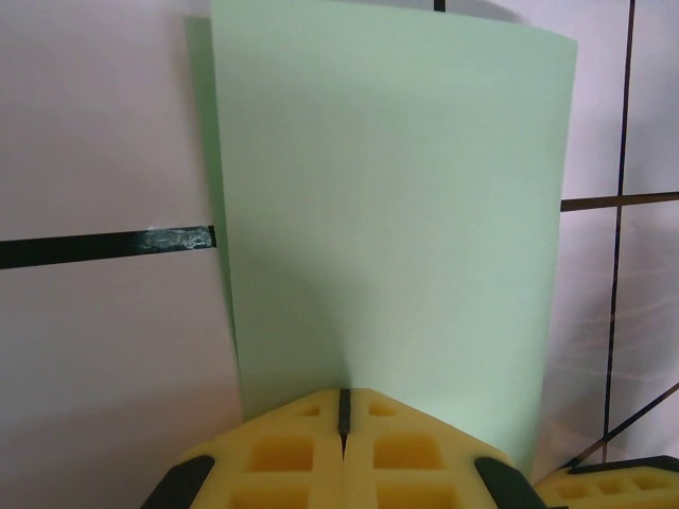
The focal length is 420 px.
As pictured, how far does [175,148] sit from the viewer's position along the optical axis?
0.07m

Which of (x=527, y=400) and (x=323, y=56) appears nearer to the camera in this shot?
(x=323, y=56)

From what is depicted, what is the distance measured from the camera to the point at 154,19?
0.218ft

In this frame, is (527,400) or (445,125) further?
(527,400)

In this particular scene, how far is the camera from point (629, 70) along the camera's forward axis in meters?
0.15

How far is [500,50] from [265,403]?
10.7 centimetres

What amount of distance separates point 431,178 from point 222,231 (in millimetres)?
54

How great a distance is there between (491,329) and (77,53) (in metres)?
0.12

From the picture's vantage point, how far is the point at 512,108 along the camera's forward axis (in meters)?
0.12

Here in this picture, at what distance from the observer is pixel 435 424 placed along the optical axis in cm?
7.4

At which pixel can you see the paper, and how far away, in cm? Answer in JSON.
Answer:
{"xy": [393, 212], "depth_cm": 9.8}

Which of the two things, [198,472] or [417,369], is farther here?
[417,369]

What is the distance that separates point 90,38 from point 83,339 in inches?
1.81

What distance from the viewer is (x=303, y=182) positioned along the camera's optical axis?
8.4 cm

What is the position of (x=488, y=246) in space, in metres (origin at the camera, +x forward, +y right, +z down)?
(0.119, 0.043, -0.003)

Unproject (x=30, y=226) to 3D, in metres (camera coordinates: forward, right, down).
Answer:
(0.061, -0.045, -0.004)

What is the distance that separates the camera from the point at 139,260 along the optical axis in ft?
0.23

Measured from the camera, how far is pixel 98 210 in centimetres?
6.5
